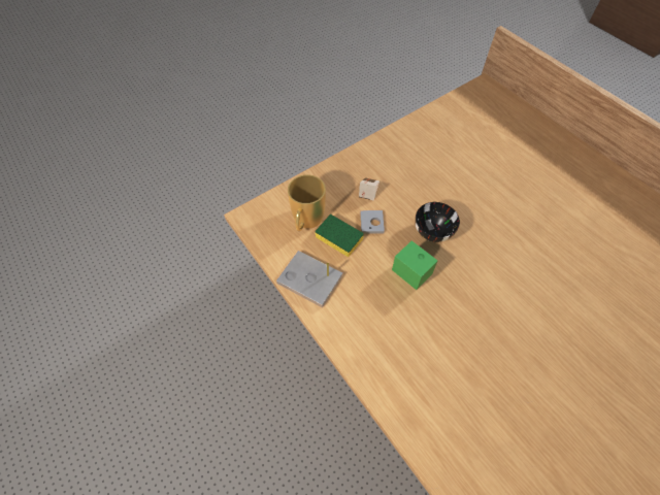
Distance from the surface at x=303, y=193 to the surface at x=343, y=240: 0.178 metres
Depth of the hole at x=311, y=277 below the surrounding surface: 0.005 metres
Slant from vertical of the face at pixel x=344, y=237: 90 deg
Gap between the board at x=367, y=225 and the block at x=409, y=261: 0.090 metres
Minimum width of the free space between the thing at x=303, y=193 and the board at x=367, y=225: 0.102 metres
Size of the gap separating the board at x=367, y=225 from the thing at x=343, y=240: 0.012 metres
